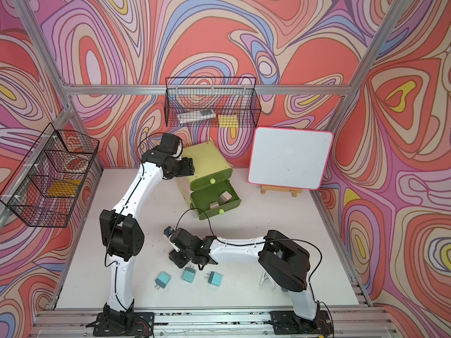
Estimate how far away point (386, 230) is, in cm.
76.4
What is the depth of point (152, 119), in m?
1.04
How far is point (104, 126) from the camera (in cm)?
106.5
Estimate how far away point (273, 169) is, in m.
1.05
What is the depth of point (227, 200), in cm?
97.4
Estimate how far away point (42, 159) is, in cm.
75.7
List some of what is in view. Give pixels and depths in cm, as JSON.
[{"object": "wooden easel stand", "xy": [264, 188], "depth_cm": 109.8}, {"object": "yellow item in left basket", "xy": [59, 188], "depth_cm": 72.8}, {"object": "teal plug one", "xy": [163, 279], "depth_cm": 83.1}, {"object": "grey box in back basket", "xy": [192, 116], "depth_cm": 90.8}, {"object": "teal plug three", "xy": [215, 278], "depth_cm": 83.6}, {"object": "pink framed whiteboard", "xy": [280, 156], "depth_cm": 102.7}]
